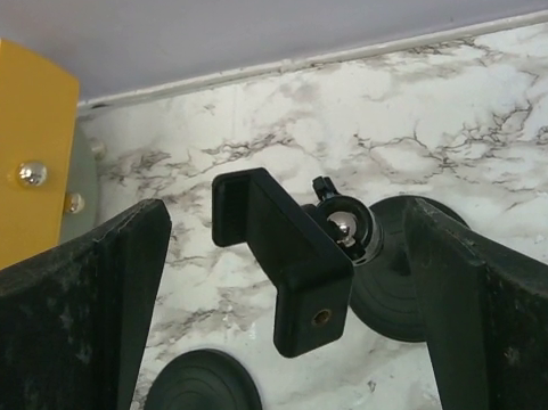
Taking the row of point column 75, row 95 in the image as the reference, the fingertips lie below it.
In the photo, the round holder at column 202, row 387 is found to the left of the gripper.
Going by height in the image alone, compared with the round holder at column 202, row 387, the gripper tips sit higher.
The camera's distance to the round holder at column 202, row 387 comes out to 37.1 cm.
